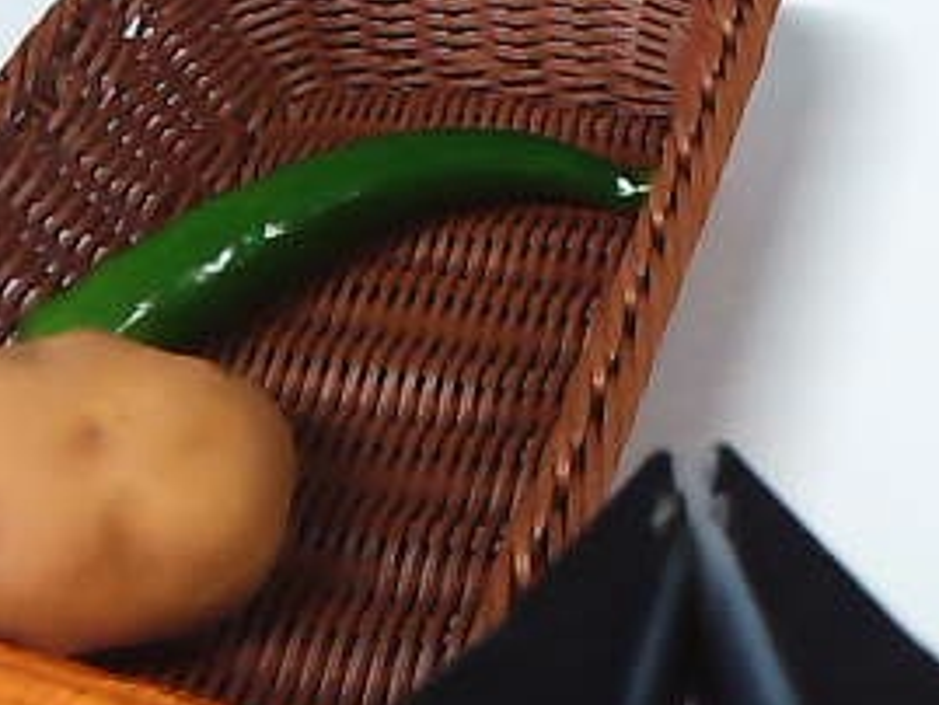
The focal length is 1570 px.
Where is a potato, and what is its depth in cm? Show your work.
Position in the image: (89, 490)
Endpoints: (35, 643), (118, 340)
Size in the image = sqrt((118 - 35)^2 + (643 - 340)^2) = 314 px
Real size ≈ 6.3 cm
Distance from the camera = focal length * real size / size in the image = 1570 * 6.3 / 314 = 31.5 cm
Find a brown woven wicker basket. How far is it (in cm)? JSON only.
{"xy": [267, 19], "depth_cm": 47.1}
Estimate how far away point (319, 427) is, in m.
0.39
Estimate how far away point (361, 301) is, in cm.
41.1
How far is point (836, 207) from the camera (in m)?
0.43
